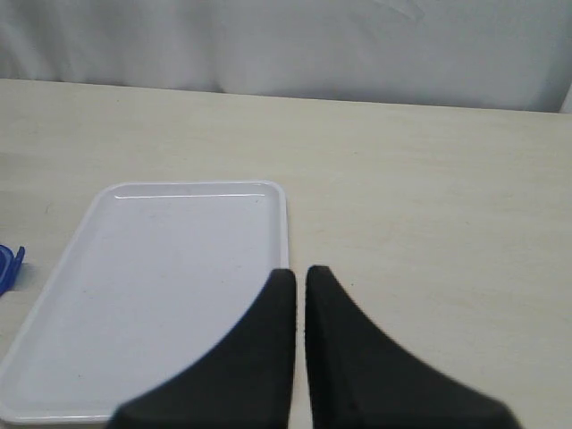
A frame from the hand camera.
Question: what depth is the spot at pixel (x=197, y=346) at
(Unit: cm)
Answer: 32.9cm from the camera.

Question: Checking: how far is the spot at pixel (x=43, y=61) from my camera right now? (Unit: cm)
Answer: Roughly 77.1cm from the viewpoint.

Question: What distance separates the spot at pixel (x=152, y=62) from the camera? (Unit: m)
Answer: Close to 0.742m.

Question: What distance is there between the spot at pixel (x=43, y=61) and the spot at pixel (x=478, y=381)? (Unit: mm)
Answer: Somewhere around 808mm.

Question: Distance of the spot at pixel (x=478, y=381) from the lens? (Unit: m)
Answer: 0.304m.

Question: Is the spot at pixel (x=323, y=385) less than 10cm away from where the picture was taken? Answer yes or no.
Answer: yes

